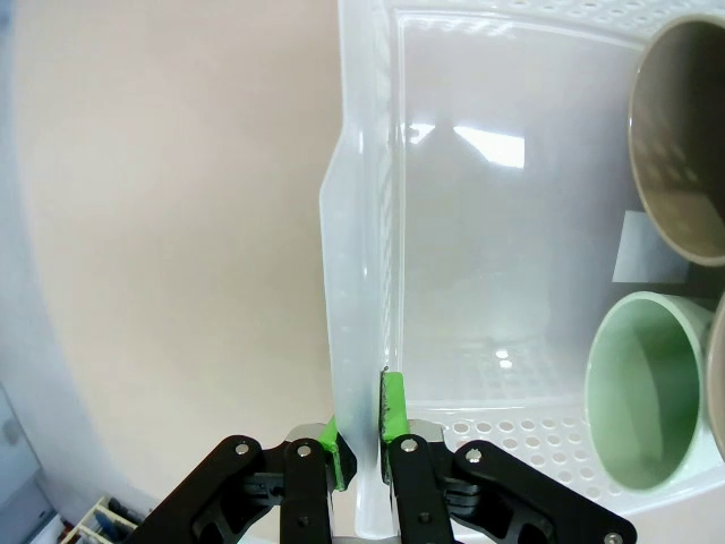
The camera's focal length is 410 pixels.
Operator: How much more distant than the point at column 467, row 520 is the point at column 256, row 415?
Robot: 19.8 cm
Operator: which is nearer, the point at column 632, row 464 or the point at column 97, row 96
Robot: the point at column 632, row 464
Operator: At what distance from the camera does the point at column 271, row 135 appear?
Robot: 21.1 cm
Operator: From the viewpoint of this shot, is the point at column 513, row 201 under 8 cm away? (Y/N)
Robot: N
Operator: How far is the point at column 256, row 415 to the point at column 467, row 520?
Robot: 22.9 cm
Operator: distance camera the point at column 483, row 413
Robot: 21.9 cm
